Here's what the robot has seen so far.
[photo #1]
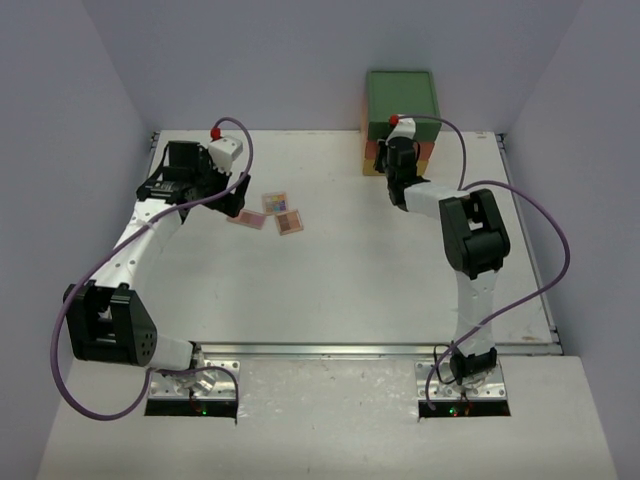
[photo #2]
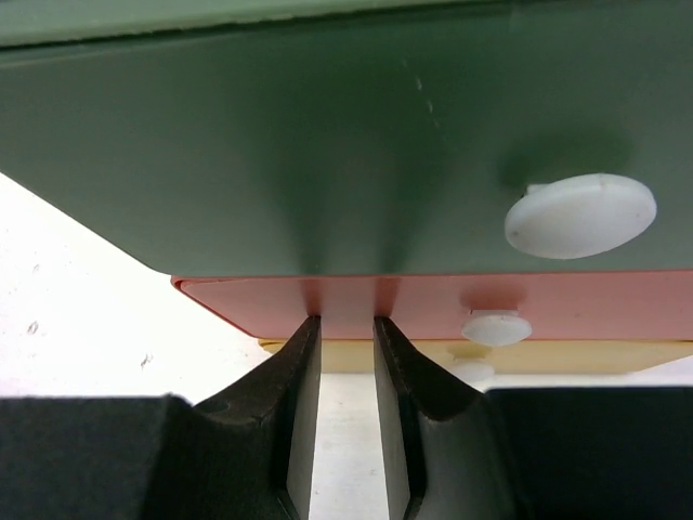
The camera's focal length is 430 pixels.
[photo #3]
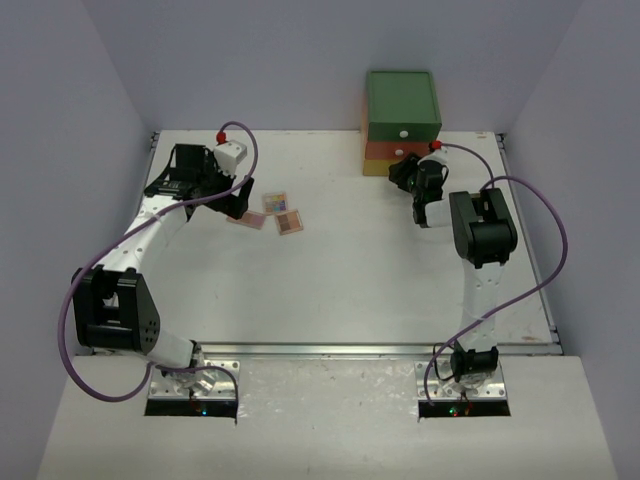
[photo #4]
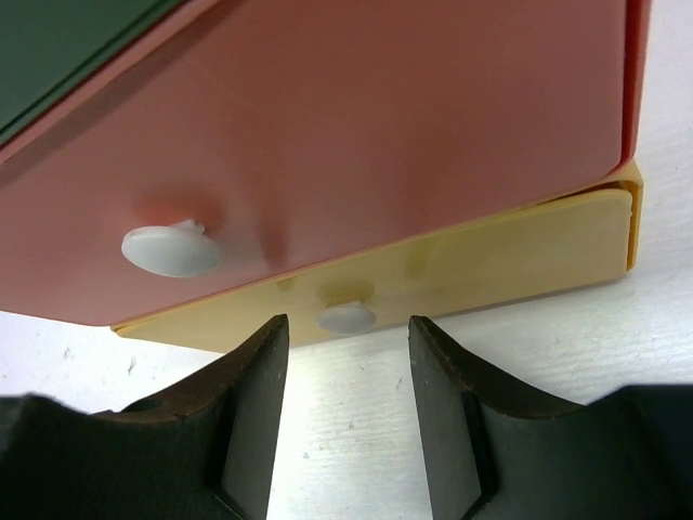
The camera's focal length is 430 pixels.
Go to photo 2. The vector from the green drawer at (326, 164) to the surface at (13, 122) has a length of 4.8 centimeters.
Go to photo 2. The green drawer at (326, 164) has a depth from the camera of 7.1 centimeters.
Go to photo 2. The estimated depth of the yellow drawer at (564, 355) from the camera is 19.2 centimeters.
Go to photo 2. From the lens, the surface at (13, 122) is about 6.3 centimeters away.
